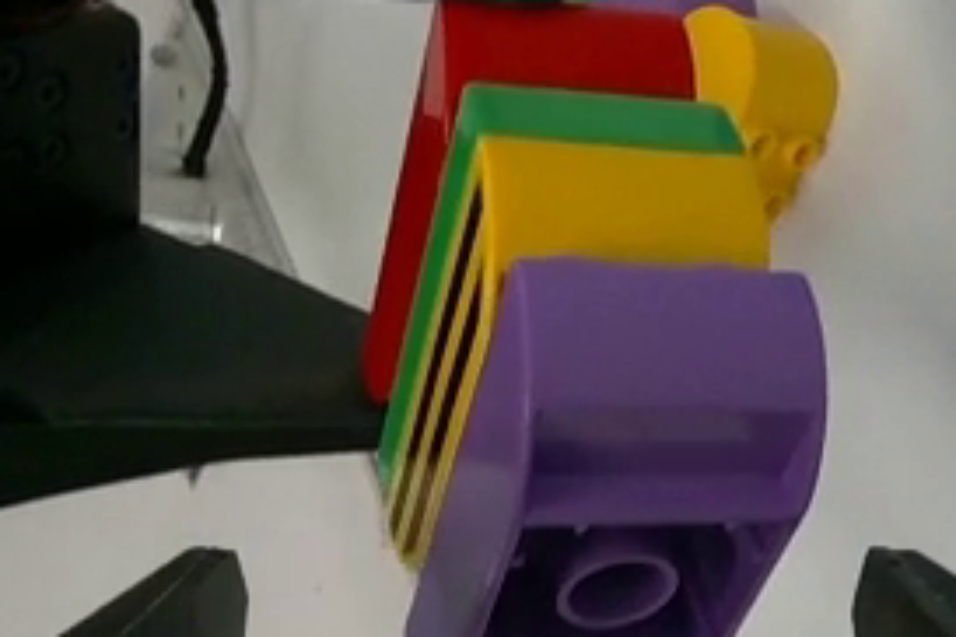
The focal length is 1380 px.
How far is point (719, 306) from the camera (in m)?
0.136
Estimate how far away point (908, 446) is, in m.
0.342
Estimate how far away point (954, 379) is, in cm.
33.2
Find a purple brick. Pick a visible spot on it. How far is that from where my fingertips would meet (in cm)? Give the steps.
Where the fingertips would meet: pixel (545, 585), depth ≈ 14.9 cm
Purple brick: pixel (635, 470), depth ≈ 13.5 cm
Forward = object depth − fingertip depth = 13.5 − 14.9 = -1.4 cm
Right of the fingertips ≈ 0.9 cm
Down from the fingertips ≈ -1.3 cm
Distance = √(forward² + right² + down²) = √((-1.4)² + 0.9² + (-1.3)²) = 2.1 cm
